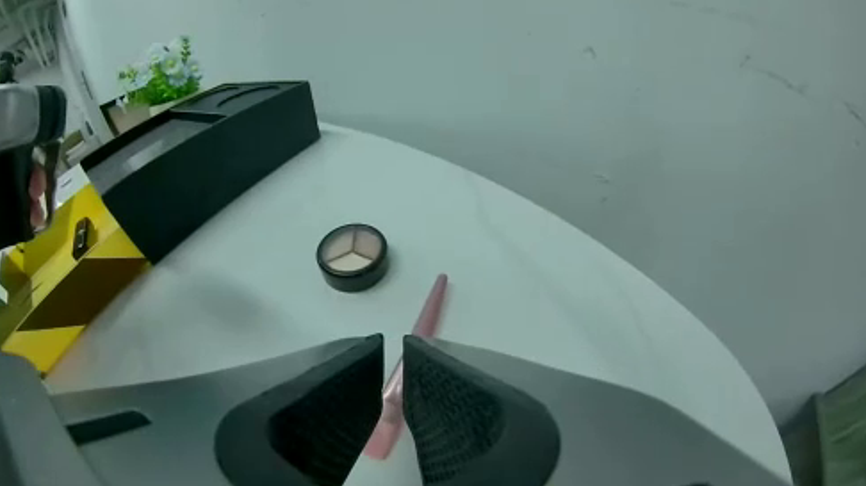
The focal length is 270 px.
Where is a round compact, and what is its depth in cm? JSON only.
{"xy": [351, 253], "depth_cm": 18.0}
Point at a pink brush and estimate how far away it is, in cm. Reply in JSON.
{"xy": [387, 429], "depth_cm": 11.0}
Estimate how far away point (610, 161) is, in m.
0.248
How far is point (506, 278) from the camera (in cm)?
17.5
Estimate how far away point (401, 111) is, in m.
0.345
